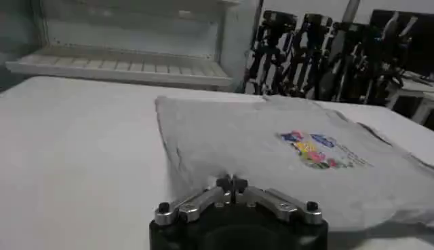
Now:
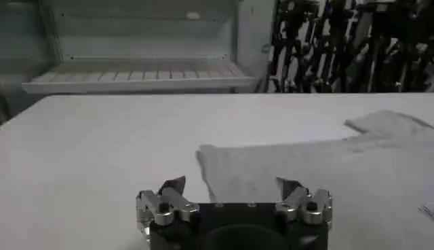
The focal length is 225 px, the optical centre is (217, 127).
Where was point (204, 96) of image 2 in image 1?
[183, 90]
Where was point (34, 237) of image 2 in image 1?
[26, 186]
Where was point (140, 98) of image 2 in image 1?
[124, 86]
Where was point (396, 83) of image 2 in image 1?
[361, 97]
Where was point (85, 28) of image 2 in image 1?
[74, 15]
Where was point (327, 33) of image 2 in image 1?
[305, 45]
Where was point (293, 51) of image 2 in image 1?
[273, 59]
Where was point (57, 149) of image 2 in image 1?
[45, 122]
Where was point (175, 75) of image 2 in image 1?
[160, 69]
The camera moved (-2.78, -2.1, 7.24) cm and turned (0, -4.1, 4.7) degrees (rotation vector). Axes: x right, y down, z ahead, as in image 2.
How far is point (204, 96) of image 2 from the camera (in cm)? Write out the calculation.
Same point in image 1: (183, 90)
Lens distortion: small
With the camera's turn undone = (183, 90) rotated by (0, 4.1, -4.7) degrees = (196, 93)
Disparity in x = 196 - 204 = -8 px, too small to triangulate
Estimated depth ~ 62.2 cm
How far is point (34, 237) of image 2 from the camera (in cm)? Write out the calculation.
Same point in image 1: (26, 186)
Lens distortion: small
With the camera's turn undone = (26, 186) rotated by (0, 4.1, -4.7) degrees = (57, 197)
Disparity in y = 197 - 237 = -40 px
Pixels from centre = 197 - 127 = 70 px
Depth = (focal length * move down - pixels from centre * move ahead) / disparity = (225 * (-2.1) - 70 * 7.24) / (-40) = (-472.5 - 506.8) / (-40) = -979.3 / (-40) = 24.5 cm
